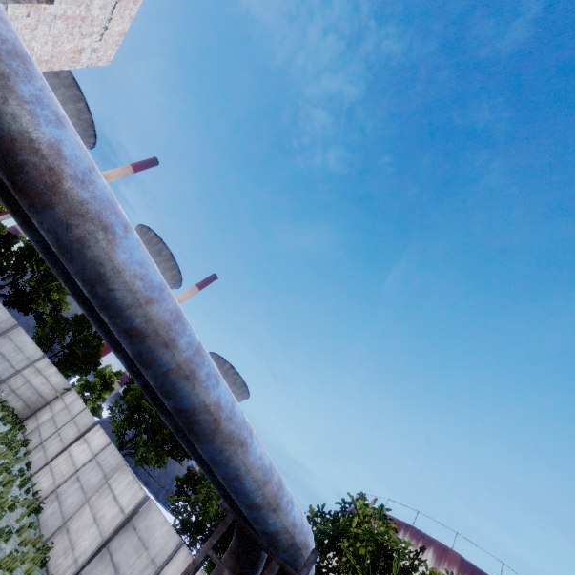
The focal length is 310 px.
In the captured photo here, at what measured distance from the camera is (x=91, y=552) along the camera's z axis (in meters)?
10.9

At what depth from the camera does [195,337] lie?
2849 mm

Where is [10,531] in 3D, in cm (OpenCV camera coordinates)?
(-971, 853, 1052)

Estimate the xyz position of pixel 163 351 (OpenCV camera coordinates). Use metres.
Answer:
(-1.06, 0.55, 2.58)

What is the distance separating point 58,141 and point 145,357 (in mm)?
1691

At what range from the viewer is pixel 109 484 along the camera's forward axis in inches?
525

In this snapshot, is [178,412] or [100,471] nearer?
[178,412]

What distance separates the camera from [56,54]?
11.3 meters

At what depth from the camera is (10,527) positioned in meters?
10.6

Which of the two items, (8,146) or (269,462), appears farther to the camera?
(269,462)

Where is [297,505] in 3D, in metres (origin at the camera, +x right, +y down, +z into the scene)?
(0.11, 2.77, 3.85)

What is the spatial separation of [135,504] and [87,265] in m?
13.6

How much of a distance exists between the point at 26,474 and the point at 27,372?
9391 millimetres

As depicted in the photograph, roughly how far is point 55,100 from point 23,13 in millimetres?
11157

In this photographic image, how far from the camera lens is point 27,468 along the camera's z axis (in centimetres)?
1657

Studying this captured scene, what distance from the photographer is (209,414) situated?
2881mm

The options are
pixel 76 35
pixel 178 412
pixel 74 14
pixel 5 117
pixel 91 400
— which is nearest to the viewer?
pixel 5 117

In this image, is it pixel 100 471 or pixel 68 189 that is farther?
pixel 100 471

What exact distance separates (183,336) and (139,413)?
794 inches

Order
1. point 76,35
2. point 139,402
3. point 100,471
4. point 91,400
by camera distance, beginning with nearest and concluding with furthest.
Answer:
point 76,35 → point 100,471 → point 139,402 → point 91,400

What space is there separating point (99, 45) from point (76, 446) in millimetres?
19710

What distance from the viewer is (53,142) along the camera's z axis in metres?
2.04

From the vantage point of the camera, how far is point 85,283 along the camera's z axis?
91.2 inches
